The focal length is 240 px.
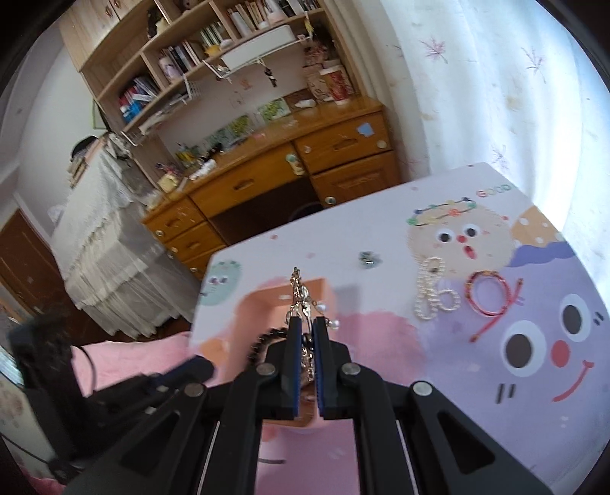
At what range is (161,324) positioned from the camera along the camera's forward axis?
1.412 metres

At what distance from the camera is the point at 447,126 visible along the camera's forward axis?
1.229 ft

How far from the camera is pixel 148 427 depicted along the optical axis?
42mm

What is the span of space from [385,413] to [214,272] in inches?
19.06

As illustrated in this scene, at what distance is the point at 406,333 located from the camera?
242 millimetres

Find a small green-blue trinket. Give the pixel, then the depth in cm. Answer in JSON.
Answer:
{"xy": [368, 259], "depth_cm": 32.1}

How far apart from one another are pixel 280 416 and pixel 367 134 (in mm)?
846

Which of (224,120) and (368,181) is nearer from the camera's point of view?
(368,181)

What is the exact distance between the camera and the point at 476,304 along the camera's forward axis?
8.66 inches

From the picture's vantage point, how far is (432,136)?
0.412 meters

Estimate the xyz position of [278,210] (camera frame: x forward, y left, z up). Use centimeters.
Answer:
(130.0, 16.2, 29.3)

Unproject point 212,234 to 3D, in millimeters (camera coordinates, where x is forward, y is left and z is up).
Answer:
(1033, 441, 131)

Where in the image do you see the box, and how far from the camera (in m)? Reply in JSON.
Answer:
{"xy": [275, 301], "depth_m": 0.334}

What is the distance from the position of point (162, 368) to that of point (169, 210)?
2.308 ft

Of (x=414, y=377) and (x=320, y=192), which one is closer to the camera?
(x=414, y=377)

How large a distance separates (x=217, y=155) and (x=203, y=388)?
3.964 feet

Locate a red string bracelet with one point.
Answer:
(490,297)

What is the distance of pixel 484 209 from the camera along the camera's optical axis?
29.3 cm

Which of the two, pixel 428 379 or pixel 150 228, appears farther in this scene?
pixel 150 228

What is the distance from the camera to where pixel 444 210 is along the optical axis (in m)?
0.331

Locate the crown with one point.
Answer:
(301, 301)

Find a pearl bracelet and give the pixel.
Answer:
(433, 289)
